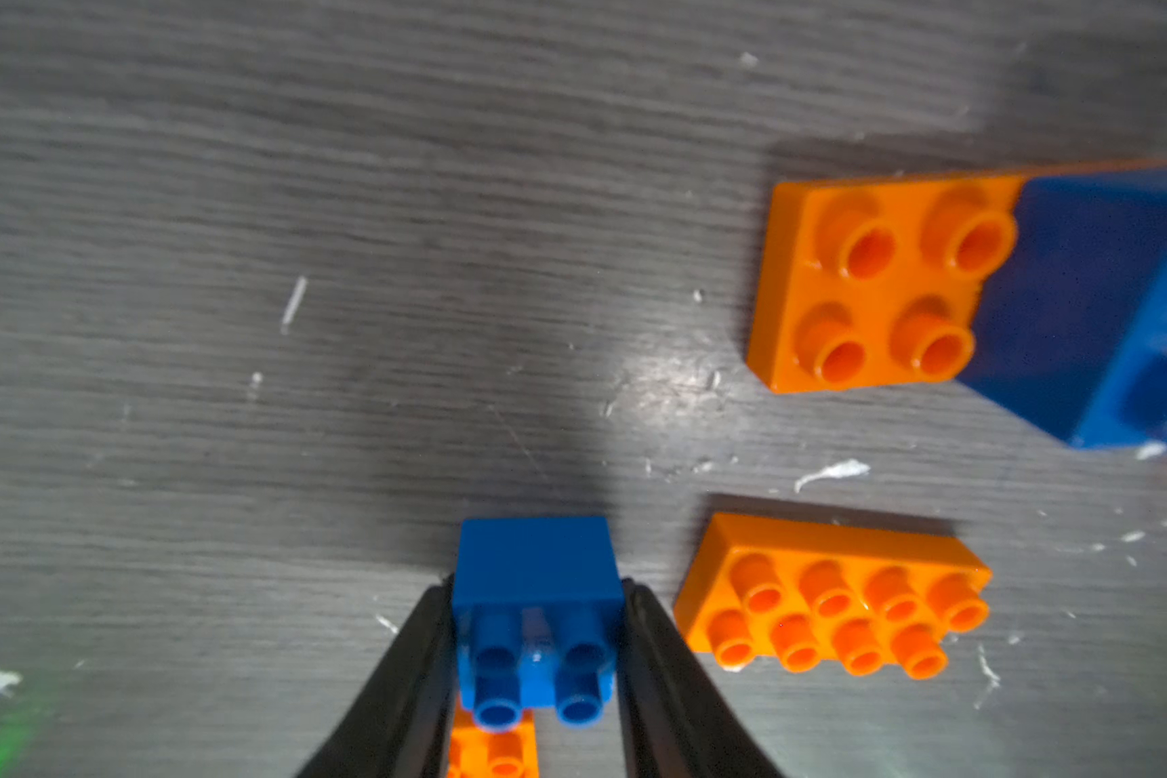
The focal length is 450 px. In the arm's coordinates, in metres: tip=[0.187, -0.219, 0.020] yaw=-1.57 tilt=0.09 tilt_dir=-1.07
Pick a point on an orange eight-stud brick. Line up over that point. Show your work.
Orange eight-stud brick: pixel (831, 599)
Spot straight below the gripper: (526, 615)
Gap right in the image ≈ 0.065 m
Gap up in the image ≈ 0.001 m
Image right, in the arm's axes = (cos(yaw), sin(yaw)) = (cos(-1.57), sin(-1.57)) = (0.001, -1.000)
Image up, in the arm's axes = (-sin(yaw), cos(yaw)) = (1.000, 0.001)
Move = gap right · image right + gap up · image up = 0.065 · (0.001, -1.000) + 0.001 · (1.000, 0.001) = (0.001, -0.065) m
New position = tip + move = (0.187, -0.219) + (0.001, -0.065) = (0.188, -0.284) m
Distance to move = √(0.001² + (-0.065)²) = 0.065 m
Already lined up (within 0.02 m)? 0.065 ≥ 0.02, so no
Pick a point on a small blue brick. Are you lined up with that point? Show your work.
Small blue brick: pixel (535, 577)
Spot straight below the gripper: (526, 615)
Gap right in the image ≈ 0.001 m
Gap up in the image ≈ 0.019 m
Image right, in the arm's axes = (cos(yaw), sin(yaw)) = (cos(-1.57), sin(-1.57)) = (0.001, -1.000)
Image up, in the arm's axes = (-sin(yaw), cos(yaw)) = (1.000, 0.001)
Move = gap right · image right + gap up · image up = 0.001 · (0.001, -1.000) + 0.019 · (1.000, 0.001) = (0.019, -0.001) m
New position = tip + move = (0.187, -0.219) + (0.019, -0.001) = (0.206, -0.220) m
Distance to move = √(0.019² + (-0.001)²) = 0.019 m
Lined up (within 0.02 m)? 0.019 < 0.02, so yes
